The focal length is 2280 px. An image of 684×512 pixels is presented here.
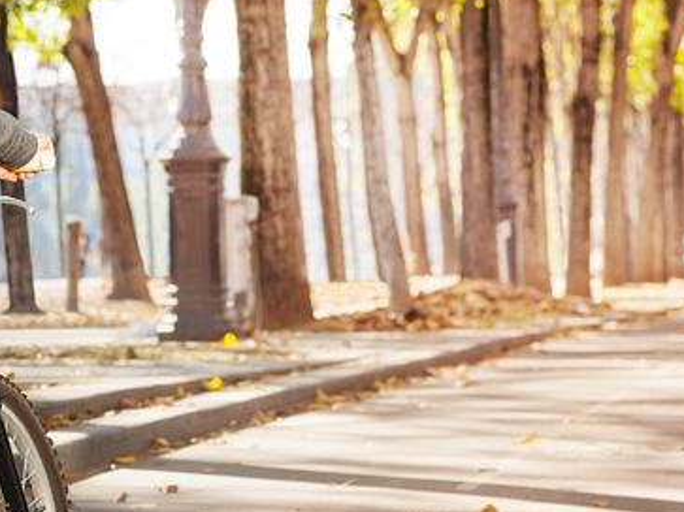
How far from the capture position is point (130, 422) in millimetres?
11616

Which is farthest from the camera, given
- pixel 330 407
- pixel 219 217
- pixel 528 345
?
pixel 528 345

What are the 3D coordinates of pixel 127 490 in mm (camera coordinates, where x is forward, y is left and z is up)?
(9771, 920, -1005)

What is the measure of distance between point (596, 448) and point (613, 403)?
3120 mm

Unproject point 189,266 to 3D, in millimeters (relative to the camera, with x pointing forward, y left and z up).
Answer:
(18971, 1270, -86)

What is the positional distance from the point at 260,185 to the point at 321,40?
17.7 meters

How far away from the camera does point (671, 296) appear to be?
126 feet

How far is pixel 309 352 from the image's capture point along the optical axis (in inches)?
717

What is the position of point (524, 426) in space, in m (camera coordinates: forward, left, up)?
(13.00, -1.04, -0.97)

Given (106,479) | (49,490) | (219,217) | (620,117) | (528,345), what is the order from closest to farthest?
(49,490), (106,479), (219,217), (528,345), (620,117)

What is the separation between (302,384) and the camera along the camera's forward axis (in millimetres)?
14826

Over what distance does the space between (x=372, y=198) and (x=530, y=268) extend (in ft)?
20.1

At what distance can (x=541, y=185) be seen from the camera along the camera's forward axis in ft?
112

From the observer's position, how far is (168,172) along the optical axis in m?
18.5

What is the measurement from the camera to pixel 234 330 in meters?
19.1

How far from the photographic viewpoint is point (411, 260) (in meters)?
47.2

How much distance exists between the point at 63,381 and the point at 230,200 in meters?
5.49

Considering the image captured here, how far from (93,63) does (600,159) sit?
40.1 m

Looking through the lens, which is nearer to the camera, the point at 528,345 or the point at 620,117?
the point at 528,345

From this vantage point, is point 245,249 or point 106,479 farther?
point 245,249

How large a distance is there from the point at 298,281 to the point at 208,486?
12.2 meters

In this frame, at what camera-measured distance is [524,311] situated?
1071 inches

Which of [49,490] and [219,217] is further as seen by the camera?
[219,217]
